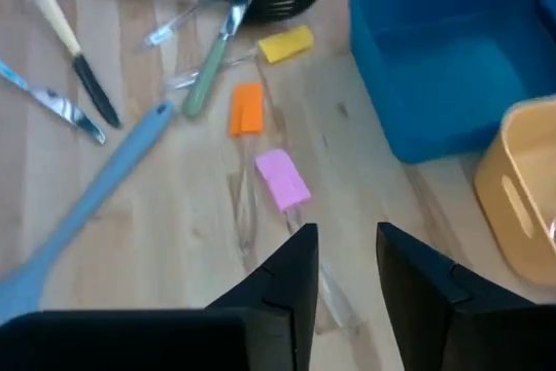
1. Moving forward 0.1 meters along where it's aimed, does the hand stay short of the metal utensil at [45, 96]?
yes
2. Left/right offset of the metal utensil at [45, 96] with respect to the end effector? Tell me briefly.
Probably 0.288 meters to the left.
